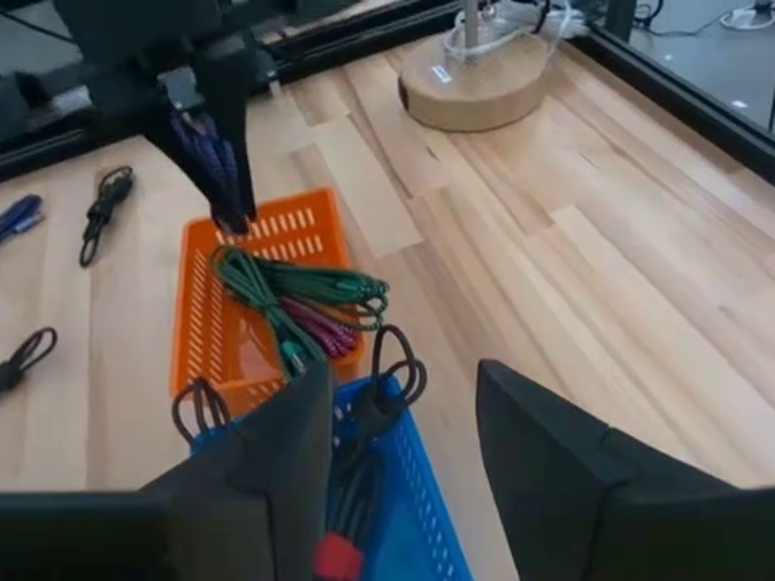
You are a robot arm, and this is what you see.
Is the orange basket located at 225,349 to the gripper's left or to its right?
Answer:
left
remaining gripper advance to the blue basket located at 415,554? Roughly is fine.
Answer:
4 inches
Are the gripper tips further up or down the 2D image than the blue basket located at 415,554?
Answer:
up
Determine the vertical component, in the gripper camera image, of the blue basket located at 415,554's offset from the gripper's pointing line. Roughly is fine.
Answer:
down: 7 inches
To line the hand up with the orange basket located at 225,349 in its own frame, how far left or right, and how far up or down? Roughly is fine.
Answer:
left: 4 inches, down: 4 inches
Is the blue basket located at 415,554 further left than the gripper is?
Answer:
no
